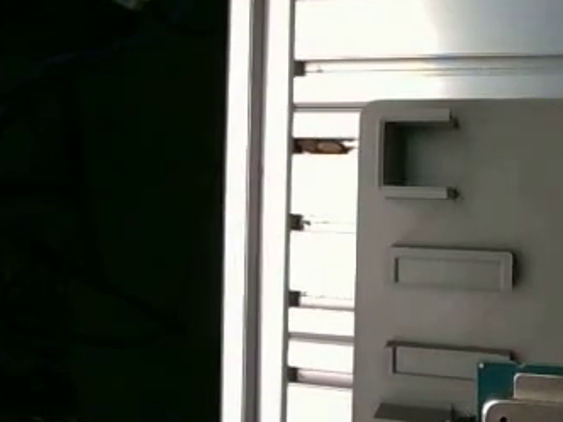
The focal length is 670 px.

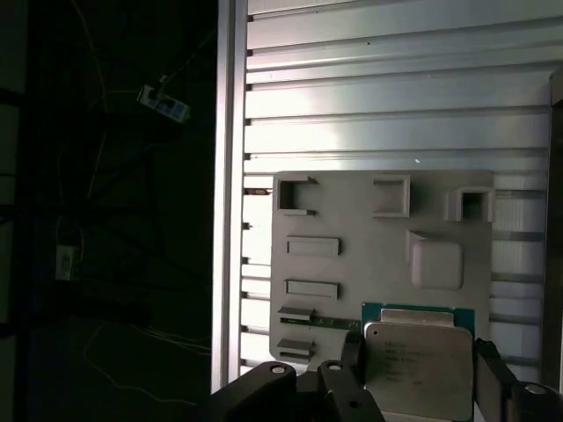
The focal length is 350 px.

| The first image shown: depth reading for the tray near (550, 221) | 29.6 centimeters |
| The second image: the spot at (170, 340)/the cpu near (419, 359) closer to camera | the cpu near (419, 359) |
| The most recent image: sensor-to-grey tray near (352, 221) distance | 35.4 centimeters |
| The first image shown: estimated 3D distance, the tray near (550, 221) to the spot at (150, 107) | 104.1 centimeters |
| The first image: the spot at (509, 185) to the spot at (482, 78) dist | 5.2 centimeters |
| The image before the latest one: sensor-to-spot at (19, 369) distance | 136.4 centimeters |
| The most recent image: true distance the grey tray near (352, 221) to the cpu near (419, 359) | 21.1 centimeters |
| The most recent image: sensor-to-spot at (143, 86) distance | 133.0 centimeters |
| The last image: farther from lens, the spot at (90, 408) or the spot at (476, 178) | the spot at (90, 408) |
